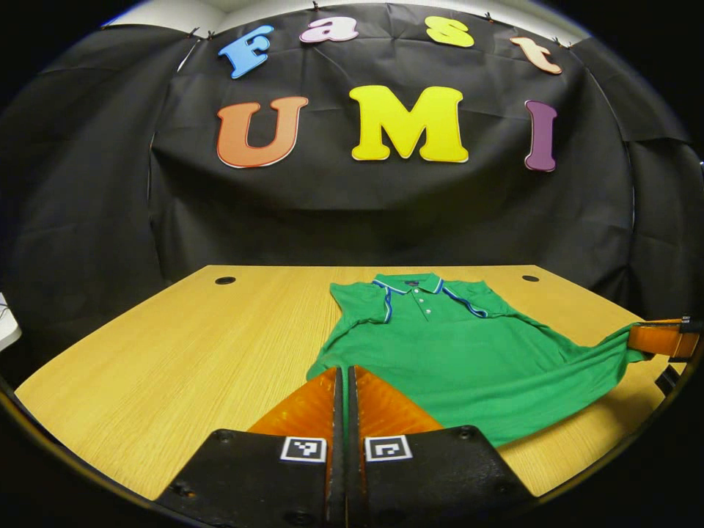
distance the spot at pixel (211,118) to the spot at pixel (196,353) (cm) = 77.6
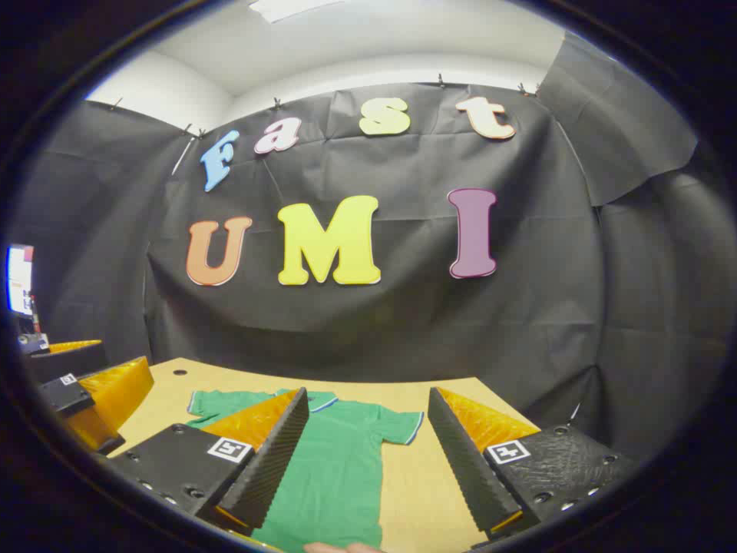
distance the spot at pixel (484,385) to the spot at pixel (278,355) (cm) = 68.8
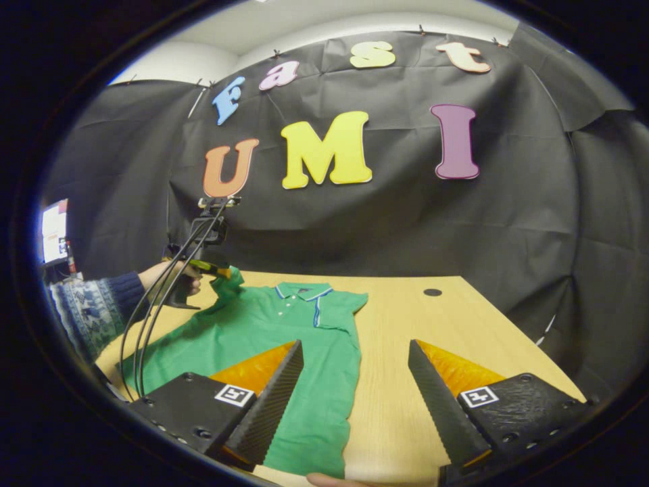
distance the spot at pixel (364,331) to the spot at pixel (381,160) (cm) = 58.2
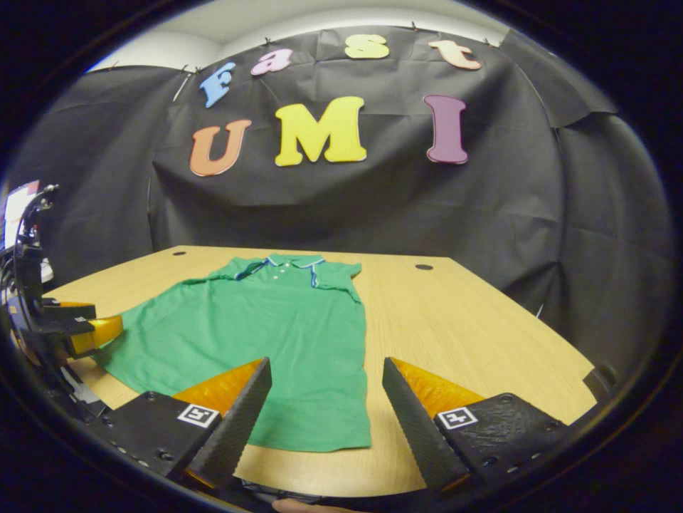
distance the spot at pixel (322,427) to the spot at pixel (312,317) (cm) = 21.0
